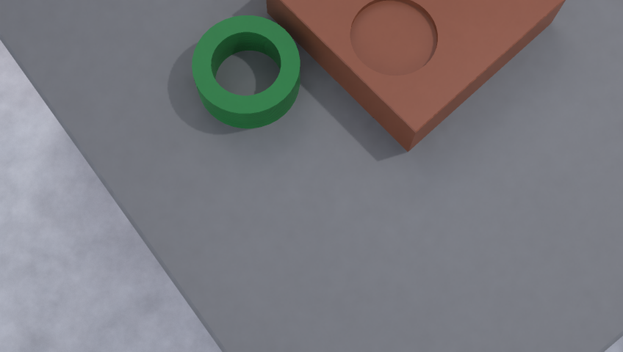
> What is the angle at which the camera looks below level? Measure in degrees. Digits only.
73
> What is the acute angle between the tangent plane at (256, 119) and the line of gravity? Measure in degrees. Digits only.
0
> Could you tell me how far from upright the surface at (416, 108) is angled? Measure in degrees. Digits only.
90
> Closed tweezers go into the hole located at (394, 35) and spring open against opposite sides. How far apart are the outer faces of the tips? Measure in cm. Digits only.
4
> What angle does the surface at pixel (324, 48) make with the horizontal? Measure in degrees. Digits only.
89
